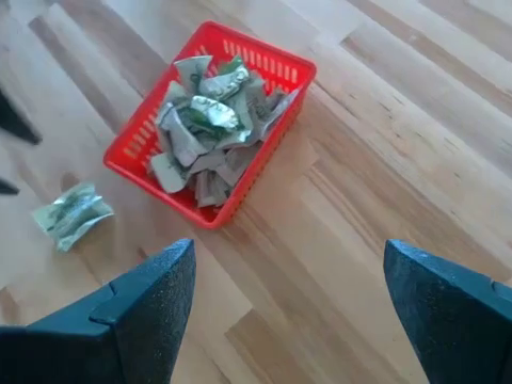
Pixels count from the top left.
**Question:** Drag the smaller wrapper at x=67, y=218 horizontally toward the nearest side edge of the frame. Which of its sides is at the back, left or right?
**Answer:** Right.

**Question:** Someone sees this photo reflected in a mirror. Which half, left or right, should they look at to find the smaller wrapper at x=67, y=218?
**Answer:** Right.

